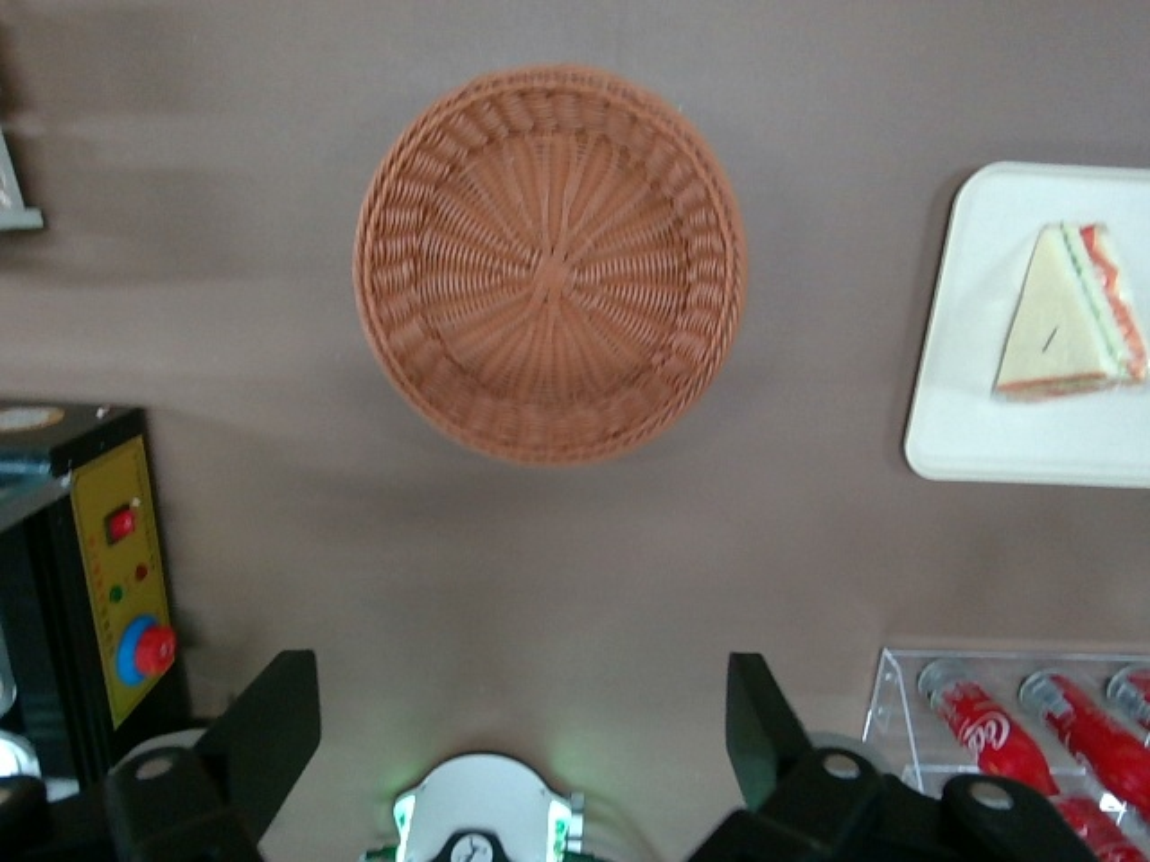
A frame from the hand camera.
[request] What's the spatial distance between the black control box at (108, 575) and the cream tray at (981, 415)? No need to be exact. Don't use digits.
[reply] Seventy-five centimetres.
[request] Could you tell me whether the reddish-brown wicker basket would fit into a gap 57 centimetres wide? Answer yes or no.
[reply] Yes.
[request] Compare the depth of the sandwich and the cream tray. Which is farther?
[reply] The cream tray.
